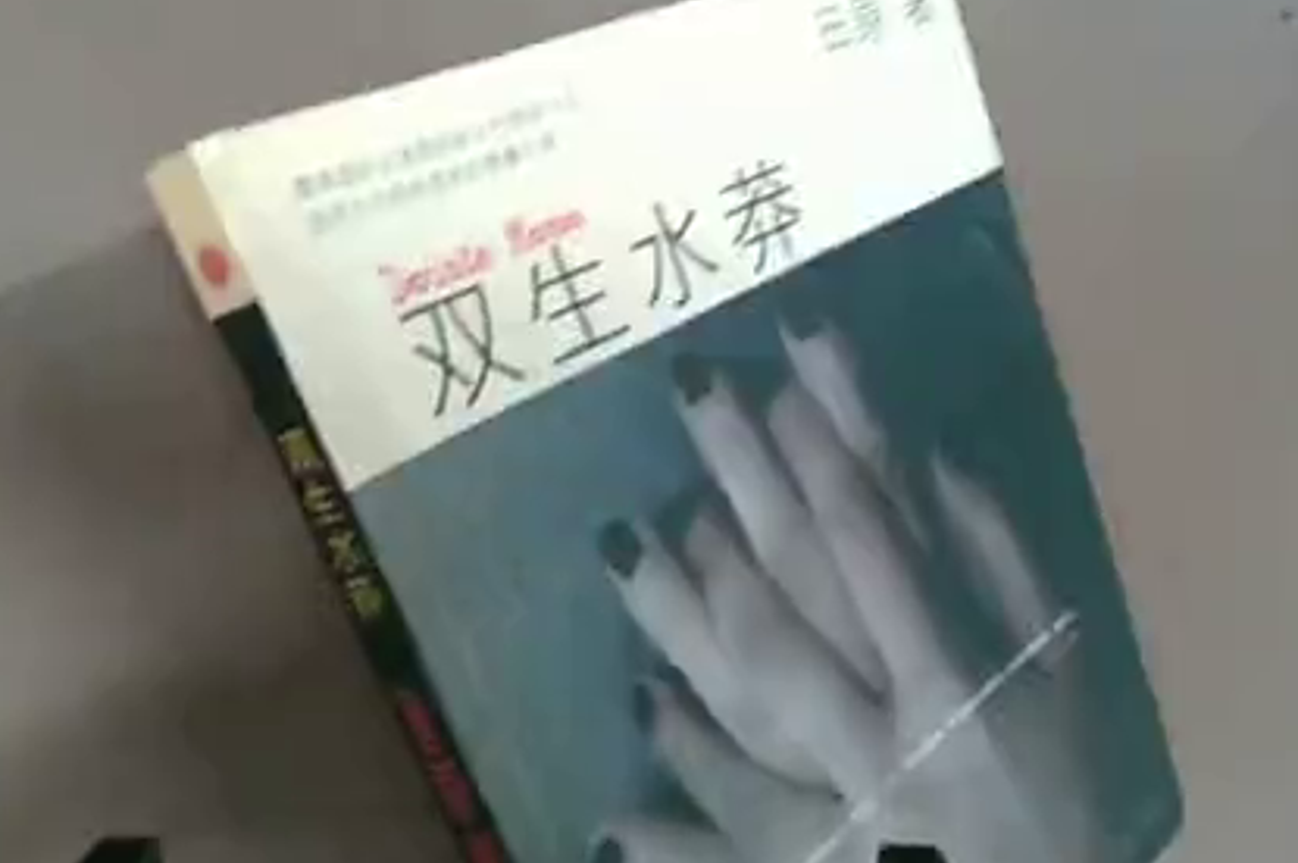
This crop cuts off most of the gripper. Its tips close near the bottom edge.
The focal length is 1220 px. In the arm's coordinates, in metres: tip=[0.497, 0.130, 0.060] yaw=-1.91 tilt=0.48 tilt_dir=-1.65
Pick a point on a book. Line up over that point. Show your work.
Book: pixel (727, 608)
Going straight down, the gripper lands at: (472, 820)
Error right in the picture ≈ 0.050 m
Error up in the picture ≈ 0.027 m
Picture right, in the arm's axes = (cos(yaw), sin(yaw)) = (cos(-1.91), sin(-1.91)) = (-0.333, -0.943)
Picture up, in the arm's axes = (-sin(yaw), cos(yaw)) = (0.943, -0.333)
Move = error right × picture right + error up × picture up = 0.050 × (-0.333, -0.943) + 0.027 × (0.943, -0.333) = (0.009, -0.056) m
Goal = tip + move = (0.497, 0.130) + (0.009, -0.056) = (0.506, 0.074) m
Distance to move = √(0.009² + (-0.056)²) = 0.057 m
Lined up before the move (within 0.02 m)? 0.057 ≥ 0.02, so no
